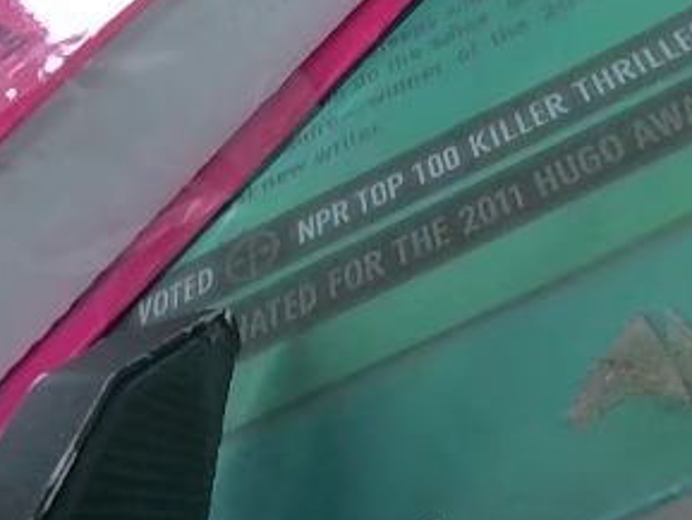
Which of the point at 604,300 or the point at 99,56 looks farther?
the point at 99,56

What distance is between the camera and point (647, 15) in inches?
4.49

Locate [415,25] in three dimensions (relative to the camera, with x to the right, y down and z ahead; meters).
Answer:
(0.010, -0.035, 0.139)

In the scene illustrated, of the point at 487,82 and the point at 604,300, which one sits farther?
the point at 487,82

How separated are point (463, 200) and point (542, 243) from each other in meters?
0.01

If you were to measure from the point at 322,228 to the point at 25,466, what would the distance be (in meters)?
0.07

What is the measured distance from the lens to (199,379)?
0.09m

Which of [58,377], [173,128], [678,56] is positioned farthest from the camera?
[173,128]

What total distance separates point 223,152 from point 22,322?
3.7cm

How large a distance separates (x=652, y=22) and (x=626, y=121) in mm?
15

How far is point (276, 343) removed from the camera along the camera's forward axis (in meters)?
0.12

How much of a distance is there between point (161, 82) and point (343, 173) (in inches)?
1.34

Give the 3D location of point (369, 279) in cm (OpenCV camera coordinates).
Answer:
(0.3, 0.2, 11.6)

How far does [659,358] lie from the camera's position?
0.09 metres

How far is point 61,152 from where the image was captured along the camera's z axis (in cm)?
13.5

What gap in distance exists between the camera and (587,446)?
84mm

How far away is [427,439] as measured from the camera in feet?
0.31

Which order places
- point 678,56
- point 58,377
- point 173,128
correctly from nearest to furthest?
point 58,377 → point 678,56 → point 173,128

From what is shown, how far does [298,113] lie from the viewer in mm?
144

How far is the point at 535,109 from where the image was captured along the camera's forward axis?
116 mm

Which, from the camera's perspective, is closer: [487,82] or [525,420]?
[525,420]

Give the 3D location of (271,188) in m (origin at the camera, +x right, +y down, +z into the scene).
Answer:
(-0.010, -0.010, 0.138)

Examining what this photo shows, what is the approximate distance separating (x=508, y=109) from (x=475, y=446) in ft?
0.15
